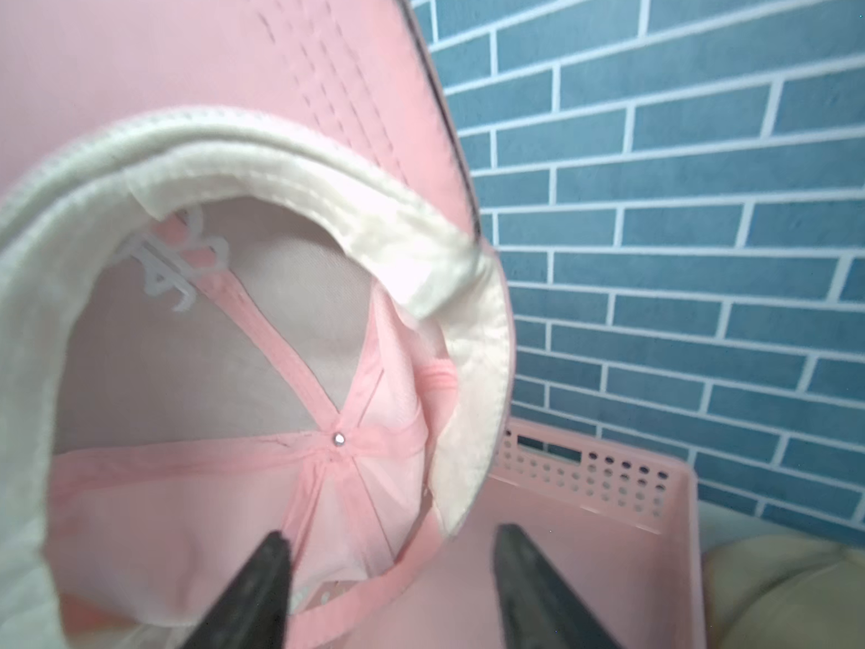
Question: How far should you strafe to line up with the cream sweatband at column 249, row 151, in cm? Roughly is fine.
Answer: About 3 cm to the left.

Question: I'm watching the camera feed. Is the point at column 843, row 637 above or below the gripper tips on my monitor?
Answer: In the camera image, the point at column 843, row 637 is below the gripper tips.

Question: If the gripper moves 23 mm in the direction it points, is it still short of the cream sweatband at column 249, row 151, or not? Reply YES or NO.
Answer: YES

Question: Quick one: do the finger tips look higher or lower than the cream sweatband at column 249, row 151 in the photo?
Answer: In the photo, the finger tips appear lower than the cream sweatband at column 249, row 151.

